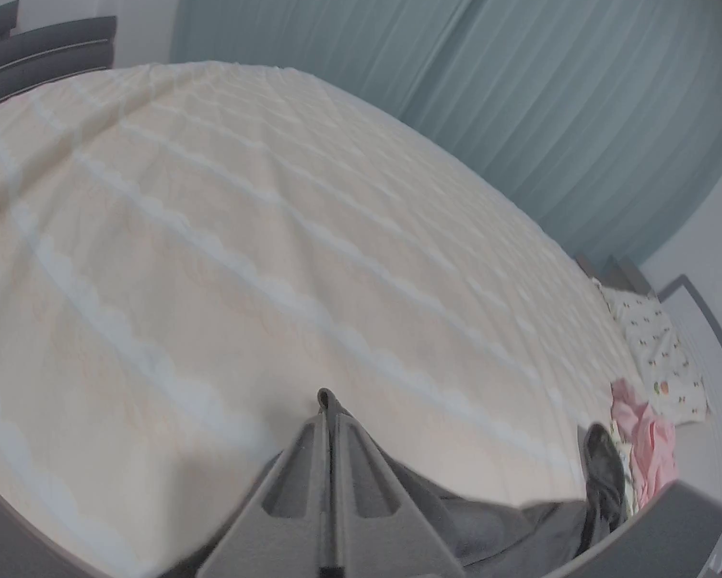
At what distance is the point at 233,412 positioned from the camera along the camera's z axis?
9.5cm

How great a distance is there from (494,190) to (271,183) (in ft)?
2.915

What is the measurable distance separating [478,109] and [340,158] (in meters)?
1.098

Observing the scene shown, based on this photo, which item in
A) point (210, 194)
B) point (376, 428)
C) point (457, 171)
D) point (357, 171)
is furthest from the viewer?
point (457, 171)

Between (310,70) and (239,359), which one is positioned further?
(310,70)

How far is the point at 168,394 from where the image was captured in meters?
0.084

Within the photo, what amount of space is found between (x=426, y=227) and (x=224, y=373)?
276 mm

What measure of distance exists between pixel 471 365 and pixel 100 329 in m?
0.245

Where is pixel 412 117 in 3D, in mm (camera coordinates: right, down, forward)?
(273, -841, 1085)

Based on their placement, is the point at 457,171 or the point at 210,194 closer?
the point at 210,194

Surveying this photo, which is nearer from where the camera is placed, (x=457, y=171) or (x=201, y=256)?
(x=201, y=256)

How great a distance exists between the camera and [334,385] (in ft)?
0.419

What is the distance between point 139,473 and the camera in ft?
0.195

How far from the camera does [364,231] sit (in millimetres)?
231

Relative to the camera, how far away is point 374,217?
258 mm

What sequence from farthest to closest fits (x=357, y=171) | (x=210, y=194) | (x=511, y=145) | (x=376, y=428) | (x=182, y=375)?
(x=511, y=145) → (x=357, y=171) → (x=210, y=194) → (x=376, y=428) → (x=182, y=375)

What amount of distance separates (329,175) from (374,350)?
0.211m

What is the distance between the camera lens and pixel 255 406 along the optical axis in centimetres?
10.2

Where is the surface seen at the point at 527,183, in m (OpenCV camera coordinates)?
(0.853, -0.525, 1.101)

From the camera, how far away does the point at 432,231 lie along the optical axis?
307 millimetres

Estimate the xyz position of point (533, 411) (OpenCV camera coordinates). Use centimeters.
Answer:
(16.7, 11.4, 19.9)

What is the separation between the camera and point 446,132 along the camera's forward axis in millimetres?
1086

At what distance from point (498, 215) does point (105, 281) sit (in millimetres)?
720
